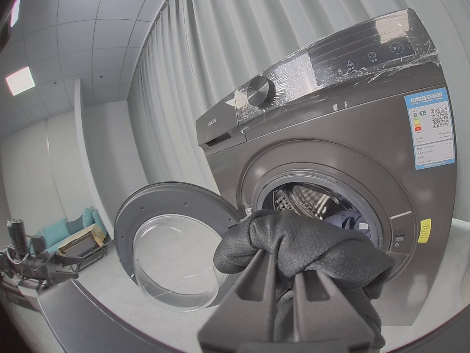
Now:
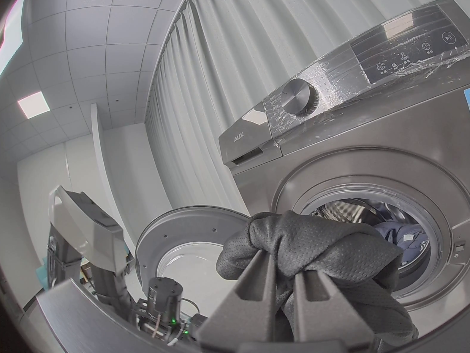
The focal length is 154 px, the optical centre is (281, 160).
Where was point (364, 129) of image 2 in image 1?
[311, 123]
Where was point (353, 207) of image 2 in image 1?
[319, 195]
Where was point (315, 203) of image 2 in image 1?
[272, 184]
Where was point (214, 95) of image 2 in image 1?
[198, 77]
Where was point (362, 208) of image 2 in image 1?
[327, 197]
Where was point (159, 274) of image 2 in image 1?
[135, 244]
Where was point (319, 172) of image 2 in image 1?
[275, 157]
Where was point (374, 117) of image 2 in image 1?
[320, 114]
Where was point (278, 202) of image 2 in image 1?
[243, 181]
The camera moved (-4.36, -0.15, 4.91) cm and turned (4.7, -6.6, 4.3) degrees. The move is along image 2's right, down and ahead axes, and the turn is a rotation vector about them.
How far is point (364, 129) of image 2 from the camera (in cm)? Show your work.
In image 1: (311, 123)
Lens distortion: too large to triangulate
Depth by eye ≈ 20.5 cm
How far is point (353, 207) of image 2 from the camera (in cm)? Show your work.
In image 1: (319, 195)
Lens distortion: too large to triangulate
Depth by eye ≈ 57.1 cm
